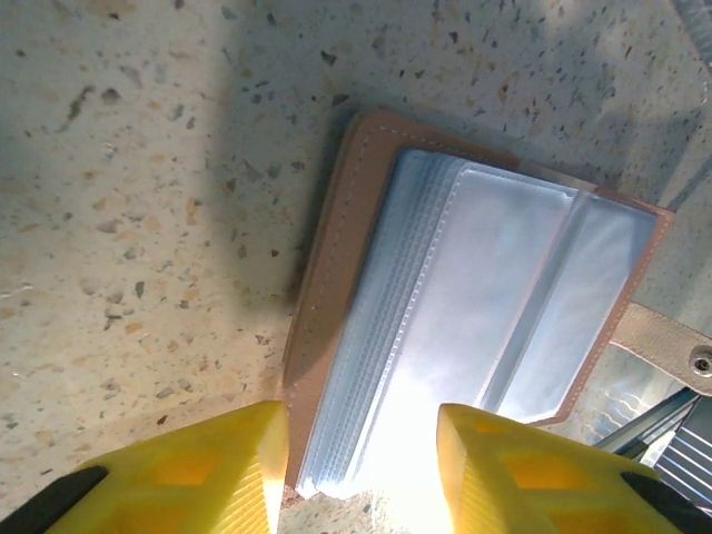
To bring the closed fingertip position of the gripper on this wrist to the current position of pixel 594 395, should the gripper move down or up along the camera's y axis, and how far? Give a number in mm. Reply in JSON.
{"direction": "down", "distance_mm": 51}

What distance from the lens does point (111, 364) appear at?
0.256ft

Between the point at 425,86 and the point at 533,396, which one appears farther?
the point at 533,396

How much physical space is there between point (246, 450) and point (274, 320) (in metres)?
0.032

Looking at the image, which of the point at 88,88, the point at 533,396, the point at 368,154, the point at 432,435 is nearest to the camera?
the point at 88,88

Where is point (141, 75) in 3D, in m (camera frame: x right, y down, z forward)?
(-0.031, -0.027, 0.062)

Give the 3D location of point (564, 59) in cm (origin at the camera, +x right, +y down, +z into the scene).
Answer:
(5.6, -5.5, 11.5)

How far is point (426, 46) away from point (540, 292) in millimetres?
83

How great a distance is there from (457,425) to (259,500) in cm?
3.6

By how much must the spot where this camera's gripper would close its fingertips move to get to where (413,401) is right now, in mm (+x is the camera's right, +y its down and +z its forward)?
(14, 1, 21)

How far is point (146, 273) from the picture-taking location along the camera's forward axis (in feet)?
0.244

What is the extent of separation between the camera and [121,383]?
0.081 meters

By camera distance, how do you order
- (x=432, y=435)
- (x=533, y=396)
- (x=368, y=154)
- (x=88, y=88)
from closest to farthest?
1. (x=88, y=88)
2. (x=368, y=154)
3. (x=432, y=435)
4. (x=533, y=396)

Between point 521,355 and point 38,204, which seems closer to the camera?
point 38,204

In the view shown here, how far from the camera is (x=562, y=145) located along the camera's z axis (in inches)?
5.19

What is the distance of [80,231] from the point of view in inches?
2.59

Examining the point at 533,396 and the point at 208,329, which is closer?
the point at 208,329

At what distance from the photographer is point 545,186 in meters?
0.110

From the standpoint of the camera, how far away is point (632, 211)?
15.3 cm

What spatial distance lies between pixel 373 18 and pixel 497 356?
0.101m

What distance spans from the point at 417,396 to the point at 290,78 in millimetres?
83

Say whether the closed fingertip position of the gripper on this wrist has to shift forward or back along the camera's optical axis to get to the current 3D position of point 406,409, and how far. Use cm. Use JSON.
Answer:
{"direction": "forward", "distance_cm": 2.1}

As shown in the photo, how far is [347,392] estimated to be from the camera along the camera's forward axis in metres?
0.104

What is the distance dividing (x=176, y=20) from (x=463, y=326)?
0.299 feet

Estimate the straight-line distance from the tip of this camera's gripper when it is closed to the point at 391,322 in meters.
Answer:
0.023

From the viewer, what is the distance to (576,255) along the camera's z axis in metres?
0.141

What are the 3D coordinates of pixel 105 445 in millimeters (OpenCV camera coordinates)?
(-49, 35, 84)
